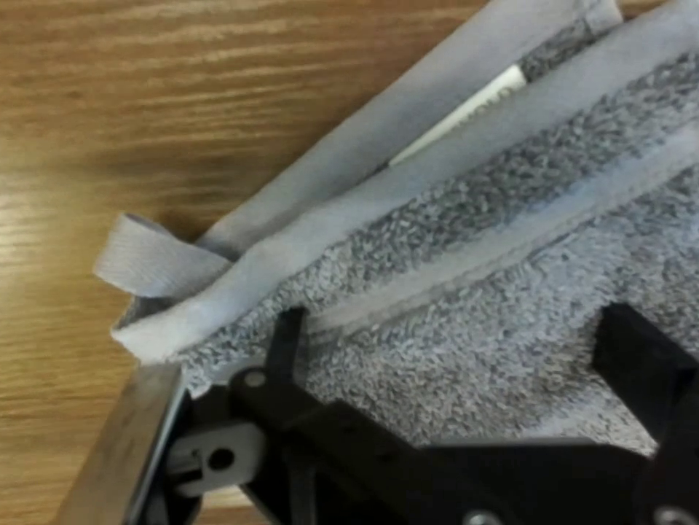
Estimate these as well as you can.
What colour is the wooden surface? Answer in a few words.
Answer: golden brown
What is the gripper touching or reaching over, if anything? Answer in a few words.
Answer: a folded towel
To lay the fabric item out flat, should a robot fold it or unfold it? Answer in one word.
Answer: unfold
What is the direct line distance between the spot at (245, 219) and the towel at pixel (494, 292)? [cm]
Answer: It comes to 7.4 cm.
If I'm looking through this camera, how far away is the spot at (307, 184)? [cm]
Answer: 14.9 cm, roughly.
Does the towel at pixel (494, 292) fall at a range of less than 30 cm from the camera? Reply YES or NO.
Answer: YES
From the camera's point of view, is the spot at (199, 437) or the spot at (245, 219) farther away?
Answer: The spot at (245, 219) is further away.
